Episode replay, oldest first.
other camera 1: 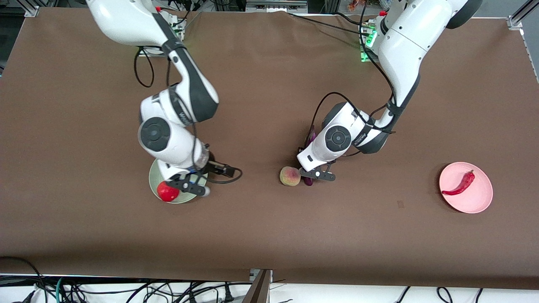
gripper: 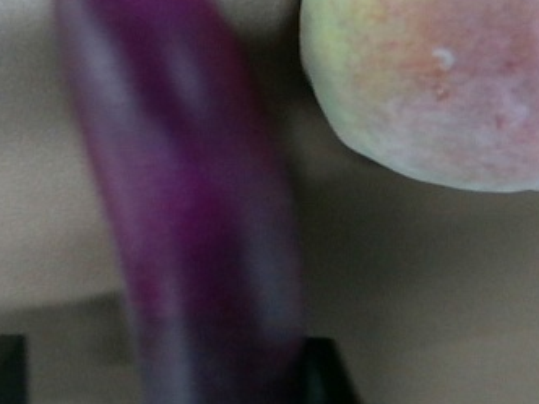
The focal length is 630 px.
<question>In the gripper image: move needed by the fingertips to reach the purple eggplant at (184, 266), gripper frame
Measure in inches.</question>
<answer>0.3 inches right, then 1.5 inches up, then 1.6 inches back</answer>
